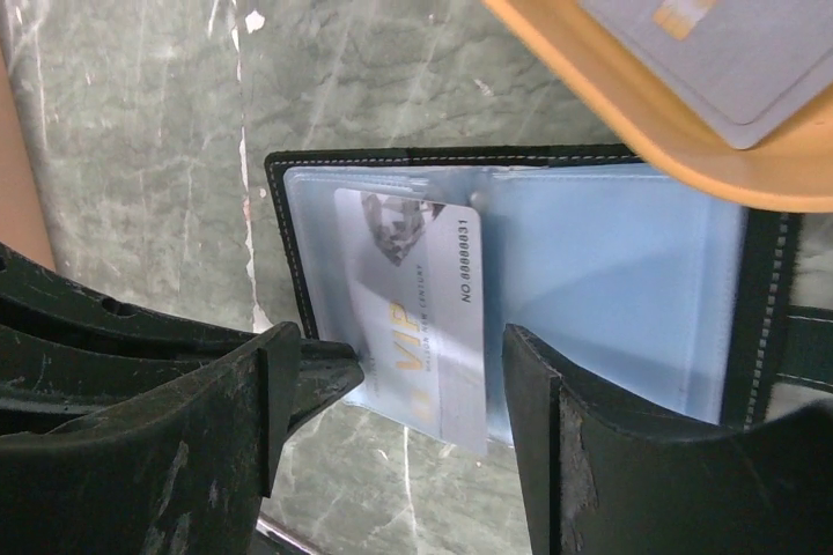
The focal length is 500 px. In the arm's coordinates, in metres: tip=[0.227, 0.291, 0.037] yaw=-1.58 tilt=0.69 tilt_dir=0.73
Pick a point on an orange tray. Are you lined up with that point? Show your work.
Orange tray: at (824, 167)
Going straight down, the gripper lands at: (423, 318)
Error right in the picture: about 0.090 m
Error up in the picture: about 0.057 m
Picture right, in the arm's axes = (cos(yaw), sin(yaw)) = (cos(-1.58), sin(-1.58)) = (-0.009, -1.000)
Picture up, in the arm's axes = (-sin(yaw), cos(yaw)) = (1.000, -0.009)
Move = error right * picture right + error up * picture up = 0.090 * (-0.009, -1.000) + 0.057 * (1.000, -0.009) = (0.056, -0.091) m
Target = tip + move = (0.227, 0.291) + (0.056, -0.091) = (0.283, 0.200) m
Distance to move = sqrt(0.056^2 + (-0.091)^2) = 0.107 m
Lined up (within 0.02 m)? 0.107 >= 0.02, so no
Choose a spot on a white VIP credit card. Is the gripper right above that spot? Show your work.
White VIP credit card: at (408, 237)
Going straight down, the gripper lands at: (423, 318)
Error right in the picture: about -0.004 m
Error up in the picture: about 0.027 m
Picture right, in the arm's axes = (cos(yaw), sin(yaw)) = (cos(-1.58), sin(-1.58)) = (-0.009, -1.000)
Picture up, in the arm's axes = (-sin(yaw), cos(yaw)) = (1.000, -0.009)
Move = error right * picture right + error up * picture up = -0.004 * (-0.009, -1.000) + 0.027 * (1.000, -0.009) = (0.027, 0.004) m
Target = tip + move = (0.227, 0.291) + (0.027, 0.004) = (0.254, 0.295) m
Distance to move = sqrt(0.027^2 + 0.004^2) = 0.027 m
Lined up (within 0.02 m)? 0.027 >= 0.02, so no
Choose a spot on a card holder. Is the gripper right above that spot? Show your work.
Card holder: at (613, 248)
Going straight down, the gripper lands at: (423, 318)
Error right in the picture: about 0.054 m
Error up in the picture: about 0.030 m
Picture right, in the arm's axes = (cos(yaw), sin(yaw)) = (cos(-1.58), sin(-1.58)) = (-0.009, -1.000)
Picture up, in the arm's axes = (-sin(yaw), cos(yaw)) = (1.000, -0.009)
Move = error right * picture right + error up * picture up = 0.054 * (-0.009, -1.000) + 0.030 * (1.000, -0.009) = (0.030, -0.054) m
Target = tip + move = (0.227, 0.291) + (0.030, -0.054) = (0.257, 0.237) m
Distance to move = sqrt(0.030^2 + (-0.054)^2) = 0.062 m
Lined up (within 0.02 m)? 0.062 >= 0.02, so no
